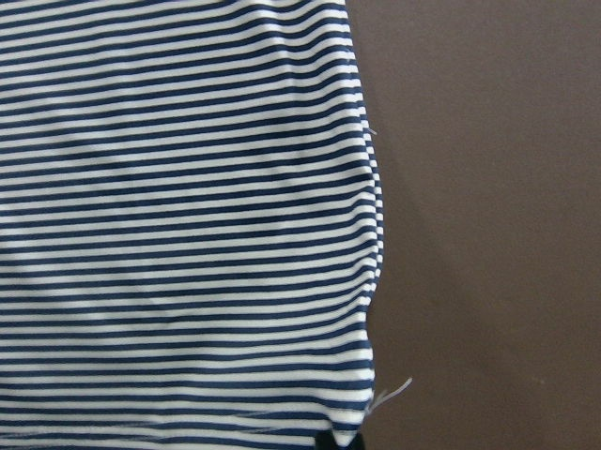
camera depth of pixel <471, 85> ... 19 cm.
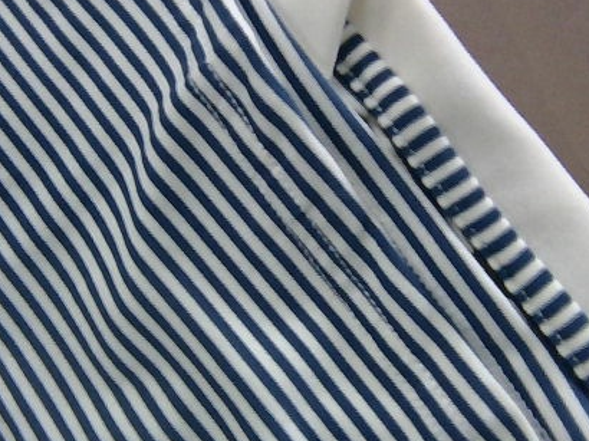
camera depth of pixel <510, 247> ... 18 cm.
